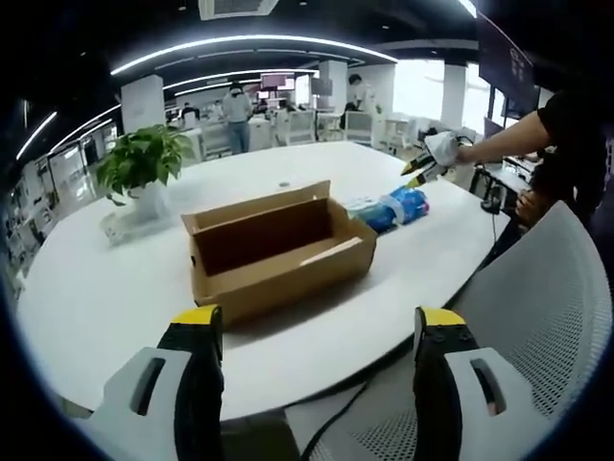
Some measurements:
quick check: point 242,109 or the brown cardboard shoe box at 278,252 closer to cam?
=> brown cardboard shoe box at 278,252
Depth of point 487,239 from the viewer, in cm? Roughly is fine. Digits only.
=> 44
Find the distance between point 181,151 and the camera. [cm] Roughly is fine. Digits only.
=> 55
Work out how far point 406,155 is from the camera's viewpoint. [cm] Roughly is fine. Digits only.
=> 385
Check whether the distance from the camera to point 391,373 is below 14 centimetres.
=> no
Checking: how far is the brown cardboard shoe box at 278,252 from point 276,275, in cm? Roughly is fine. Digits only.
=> 17
